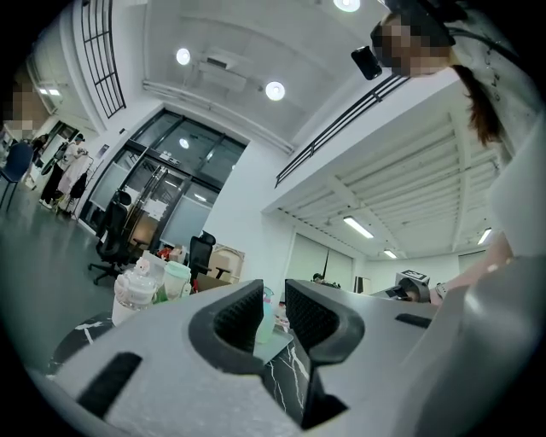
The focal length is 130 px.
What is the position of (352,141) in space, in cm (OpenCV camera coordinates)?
(90.9, -88.3, 121.1)

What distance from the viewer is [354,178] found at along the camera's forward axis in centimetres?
184.6

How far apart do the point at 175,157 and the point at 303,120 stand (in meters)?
3.82

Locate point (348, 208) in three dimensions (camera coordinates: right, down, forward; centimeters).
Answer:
(164.0, -20.7, 258.0)

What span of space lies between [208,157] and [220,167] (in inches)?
19.06

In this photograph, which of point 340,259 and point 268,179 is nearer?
point 268,179

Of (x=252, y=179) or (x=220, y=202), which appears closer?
(x=220, y=202)

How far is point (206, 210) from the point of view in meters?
3.09

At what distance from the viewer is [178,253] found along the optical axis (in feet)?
7.19

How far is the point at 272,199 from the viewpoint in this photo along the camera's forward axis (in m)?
3.01

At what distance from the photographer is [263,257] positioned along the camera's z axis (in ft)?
10.34

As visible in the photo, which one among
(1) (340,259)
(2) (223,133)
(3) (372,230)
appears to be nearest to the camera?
(3) (372,230)

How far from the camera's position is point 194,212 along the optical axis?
9.707 ft

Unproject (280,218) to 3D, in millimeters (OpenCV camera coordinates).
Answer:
(192, 23, 3600)

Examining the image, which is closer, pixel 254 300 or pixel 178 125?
pixel 254 300

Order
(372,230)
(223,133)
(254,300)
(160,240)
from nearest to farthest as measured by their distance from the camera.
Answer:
1. (254,300)
2. (160,240)
3. (372,230)
4. (223,133)

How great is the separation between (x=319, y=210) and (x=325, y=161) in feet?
5.37

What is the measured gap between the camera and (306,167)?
2031 mm

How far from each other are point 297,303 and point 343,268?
212.68 inches

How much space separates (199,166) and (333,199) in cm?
355.4

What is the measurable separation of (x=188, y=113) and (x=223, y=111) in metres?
1.25

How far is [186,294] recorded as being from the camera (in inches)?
12.79

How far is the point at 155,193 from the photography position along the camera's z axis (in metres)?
2.56
